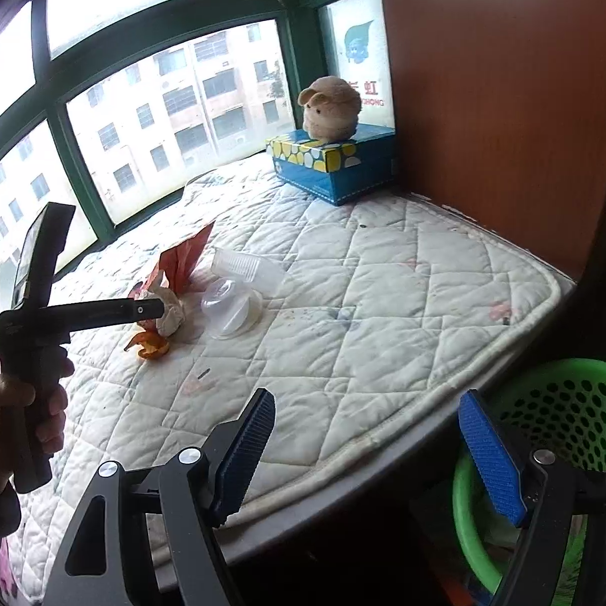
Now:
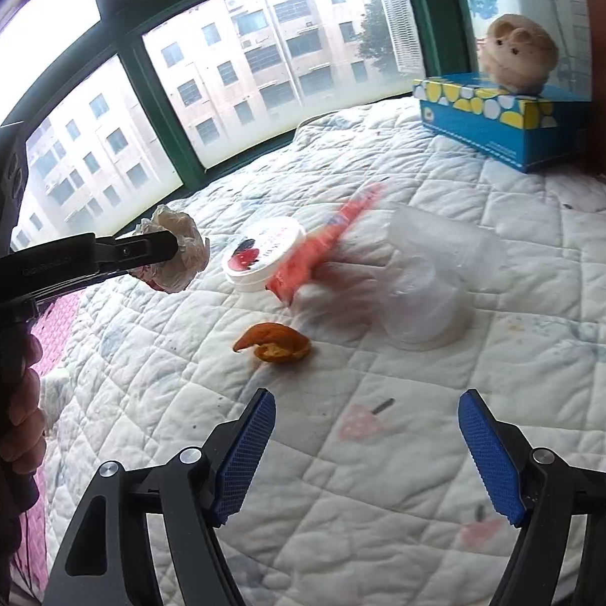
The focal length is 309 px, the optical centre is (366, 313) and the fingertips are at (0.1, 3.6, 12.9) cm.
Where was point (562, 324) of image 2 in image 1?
[323, 311]
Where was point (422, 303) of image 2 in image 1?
[227, 310]
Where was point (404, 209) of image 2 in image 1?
[221, 251]
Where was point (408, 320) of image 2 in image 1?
[221, 321]
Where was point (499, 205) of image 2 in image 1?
[305, 235]
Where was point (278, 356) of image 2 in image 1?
[150, 353]
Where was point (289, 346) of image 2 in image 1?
[156, 344]
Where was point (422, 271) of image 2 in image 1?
[225, 290]
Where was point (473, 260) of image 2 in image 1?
[256, 279]
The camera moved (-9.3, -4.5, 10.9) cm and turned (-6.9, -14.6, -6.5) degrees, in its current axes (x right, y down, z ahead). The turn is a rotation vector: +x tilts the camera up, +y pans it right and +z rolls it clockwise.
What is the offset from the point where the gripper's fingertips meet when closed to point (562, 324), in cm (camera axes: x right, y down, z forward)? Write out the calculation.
Same point in image 1: (323, 311)
Lens distortion: too large to triangulate
Estimated depth ≈ 17.2 cm
Right of the camera ≈ 12.8 cm
Down from the camera ≈ 0.7 cm
From the fingertips = (right, down, depth) - fingertips = (12.8, 0.7, 17.2) - (0.1, 3.6, 12.9) = (12.7, -2.9, 4.3) cm
Is that point where the fingertips would close? no
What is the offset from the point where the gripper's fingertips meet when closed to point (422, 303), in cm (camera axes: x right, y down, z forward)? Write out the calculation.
Same point in image 1: (227, 310)
Lens distortion: too large to triangulate
Estimated depth ≈ 19.2 cm
Right of the camera = (x - centre x) × depth / focal length = (422 - 366) × 19.2 / 309 = 3.5 cm
Down from the camera = (y - centre y) × depth / focal length = (303 - 313) × 19.2 / 309 = -0.6 cm
From the fingertips = (right, down, depth) - fingertips = (3.5, -0.6, 19.2) - (0.1, 3.6, 12.9) = (3.4, -4.2, 6.3) cm
Is that point where the fingertips would close? no
